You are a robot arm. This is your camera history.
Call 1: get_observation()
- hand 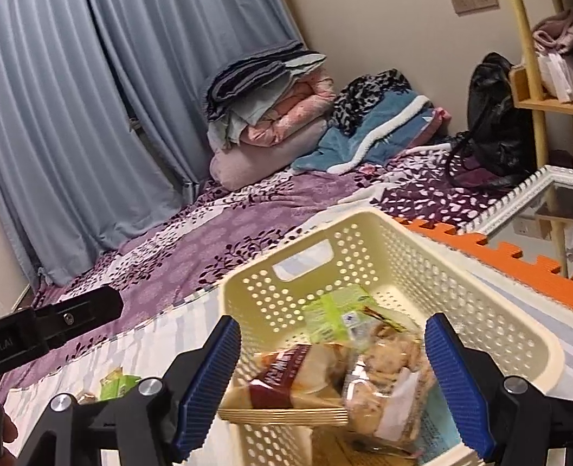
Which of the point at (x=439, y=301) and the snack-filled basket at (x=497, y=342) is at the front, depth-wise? the snack-filled basket at (x=497, y=342)
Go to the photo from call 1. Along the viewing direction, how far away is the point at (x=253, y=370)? 277 mm
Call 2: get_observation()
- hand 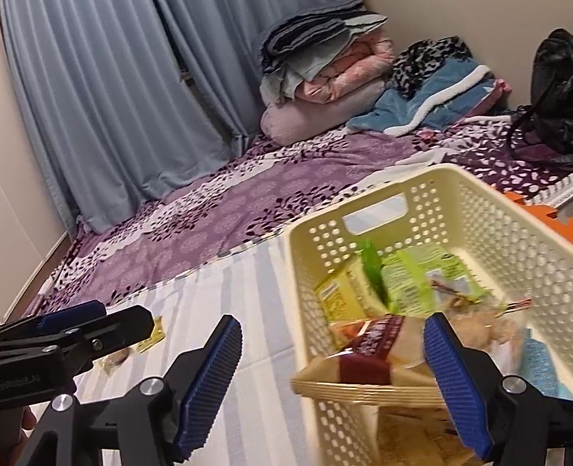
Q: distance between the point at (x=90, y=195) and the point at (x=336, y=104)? 1273 mm
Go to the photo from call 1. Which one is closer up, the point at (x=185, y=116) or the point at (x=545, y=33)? the point at (x=545, y=33)
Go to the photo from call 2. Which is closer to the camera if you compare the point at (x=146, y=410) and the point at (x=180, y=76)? the point at (x=146, y=410)
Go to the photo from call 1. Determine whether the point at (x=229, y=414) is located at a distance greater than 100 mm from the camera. yes
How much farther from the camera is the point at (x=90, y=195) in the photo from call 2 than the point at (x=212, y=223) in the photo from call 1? 234 mm
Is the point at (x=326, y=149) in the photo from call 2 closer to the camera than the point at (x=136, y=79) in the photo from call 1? yes
